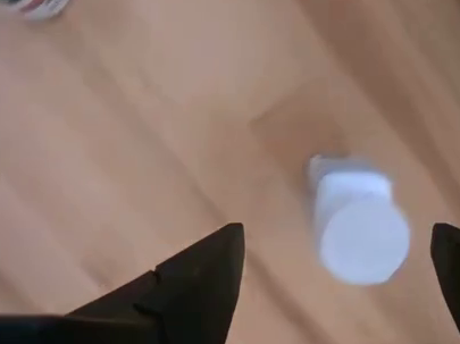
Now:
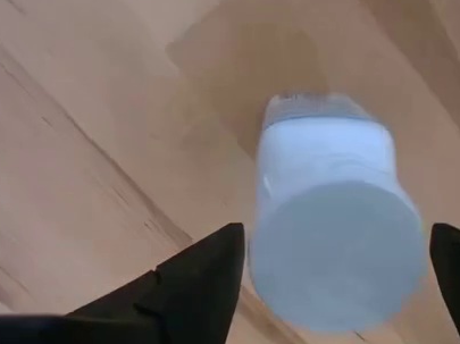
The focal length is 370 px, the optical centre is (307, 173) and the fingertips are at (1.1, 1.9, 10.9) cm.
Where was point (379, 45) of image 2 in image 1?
[379, 125]
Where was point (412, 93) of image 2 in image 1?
[400, 153]
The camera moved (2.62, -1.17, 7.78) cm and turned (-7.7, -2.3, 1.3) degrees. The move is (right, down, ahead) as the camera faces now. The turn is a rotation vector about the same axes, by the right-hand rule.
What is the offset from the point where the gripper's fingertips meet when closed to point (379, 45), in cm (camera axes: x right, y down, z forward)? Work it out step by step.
In image 1: (379, 125)
Lens distortion: small
Without the rotation = (379, 125) rotated by (7.7, 2.3, -1.3) degrees = (395, 71)
Disparity in y = 71 - 45 = 26 px
Pixels from centre = 71 - 173 = -102 px
Depth = (focal length * move down - pixels from centre * move ahead) / disparity = (370 * (-1.17) - (-102) * 7.78) / 26 = (-432.9 - (-793.56)) / 26 = 360.66 / 26 = 13.9 cm
Right of the camera = (x - centre x) * depth / focal length = (379 - 307) * 13.9 / 370 = 2.7 cm
Down from the camera = (y - centre y) * depth / focal length = (45 - 173) * 13.9 / 370 = -4.8 cm
From the fingertips = (right, down, depth) - fingertips = (2.7, -4.8, 13.9) - (1.1, 1.9, 10.9) = (1.6, -6.7, 3.0) cm
Between the fingers? no
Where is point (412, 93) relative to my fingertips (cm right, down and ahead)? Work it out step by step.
In image 1: (400, 153)
Lens distortion: small
Without the rotation = (400, 153) rotated by (7.7, 2.3, -1.3) degrees = (417, 100)
Disparity in y = 100 - 93 = 7 px, too small to triangulate
Depth ~ 15.0 cm
Right of the camera = (x - centre x) * depth / focal length = (412 - 307) * 15.0 / 370 = 4.3 cm
Down from the camera = (y - centre y) * depth / focal length = (93 - 173) * 15.0 / 370 = -3.2 cm
From the fingertips = (right, down, depth) - fingertips = (4.3, -3.2, 15.0) - (1.1, 1.9, 10.9) = (3.2, -5.1, 4.1) cm
Between the fingers? no
